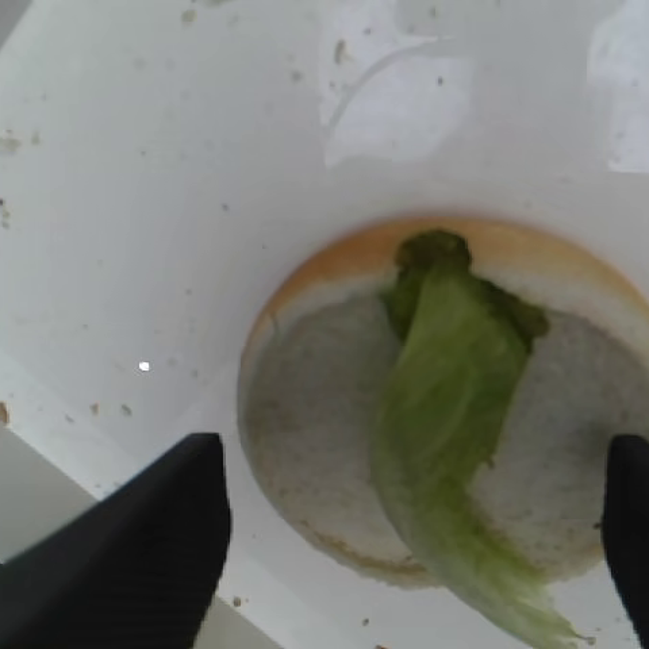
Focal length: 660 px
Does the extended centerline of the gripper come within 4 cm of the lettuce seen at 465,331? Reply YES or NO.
YES

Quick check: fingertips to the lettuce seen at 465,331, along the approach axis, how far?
0.5 cm

